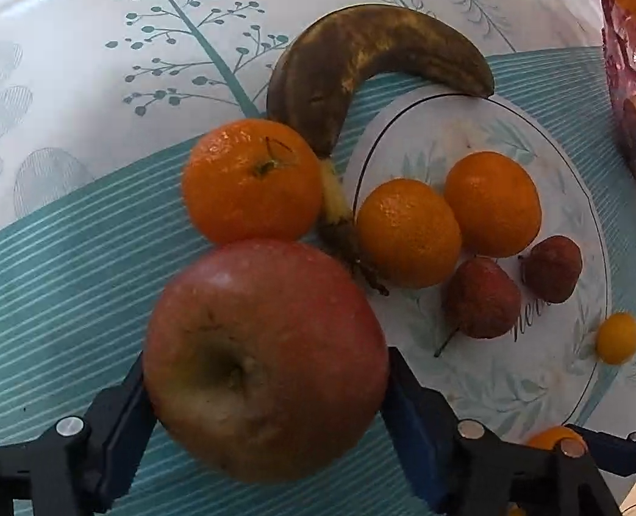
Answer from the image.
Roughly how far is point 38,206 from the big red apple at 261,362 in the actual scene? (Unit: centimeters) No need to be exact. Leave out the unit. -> 11
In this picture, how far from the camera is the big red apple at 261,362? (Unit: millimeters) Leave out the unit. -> 73
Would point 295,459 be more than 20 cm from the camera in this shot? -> no
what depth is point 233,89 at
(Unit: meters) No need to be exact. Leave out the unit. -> 0.14
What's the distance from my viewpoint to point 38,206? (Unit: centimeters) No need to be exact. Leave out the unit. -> 11
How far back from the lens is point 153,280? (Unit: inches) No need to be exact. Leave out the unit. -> 5
